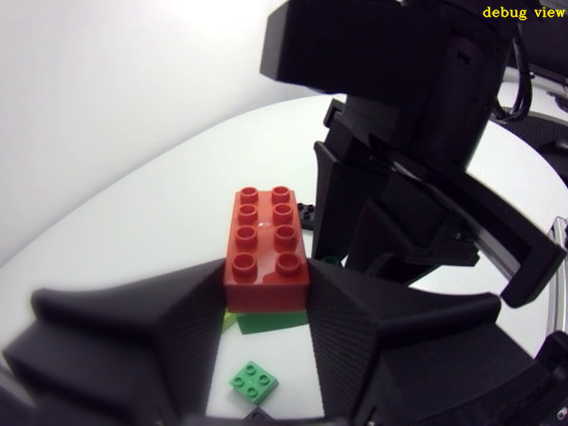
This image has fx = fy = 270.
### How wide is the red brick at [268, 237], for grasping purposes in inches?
1.2in

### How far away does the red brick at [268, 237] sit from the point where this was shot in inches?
4.4in

